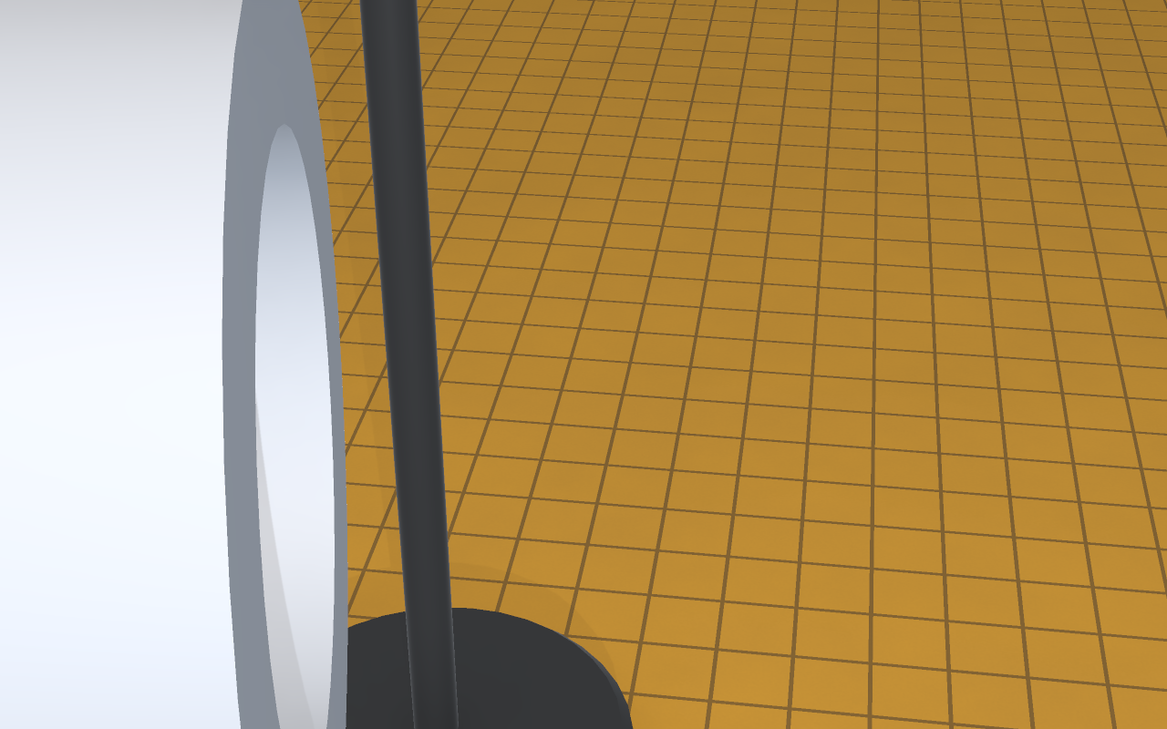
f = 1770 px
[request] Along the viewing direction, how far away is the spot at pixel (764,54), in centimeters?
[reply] 89 cm.
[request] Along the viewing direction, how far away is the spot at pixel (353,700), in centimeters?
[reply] 47 cm.
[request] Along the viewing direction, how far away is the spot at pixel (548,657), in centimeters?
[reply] 48 cm.
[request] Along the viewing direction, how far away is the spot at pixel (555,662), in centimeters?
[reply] 48 cm.
